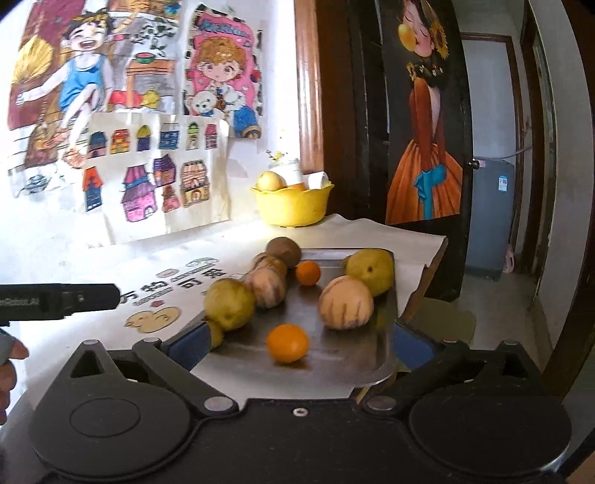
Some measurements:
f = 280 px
How far does the yellow bowl lie from the point of view of this shot? Answer in a sentence.
Seen from the camera, the yellow bowl lies at a depth of 617 millimetres.
check: width of the small orange at <288, 345> < 10 millimetres?
No
